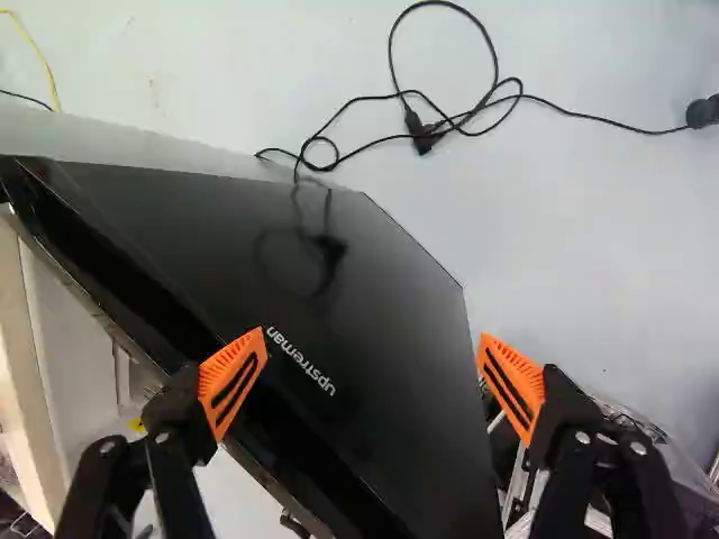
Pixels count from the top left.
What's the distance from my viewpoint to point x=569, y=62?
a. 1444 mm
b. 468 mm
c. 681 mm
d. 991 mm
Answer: c
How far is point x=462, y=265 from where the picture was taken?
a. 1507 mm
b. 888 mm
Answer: b
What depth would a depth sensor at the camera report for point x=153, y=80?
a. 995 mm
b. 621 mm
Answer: a
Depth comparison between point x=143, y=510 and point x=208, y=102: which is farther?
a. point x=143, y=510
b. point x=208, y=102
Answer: a
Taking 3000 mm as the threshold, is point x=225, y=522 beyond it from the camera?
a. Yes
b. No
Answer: b
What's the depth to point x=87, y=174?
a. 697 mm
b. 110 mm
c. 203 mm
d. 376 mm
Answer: c
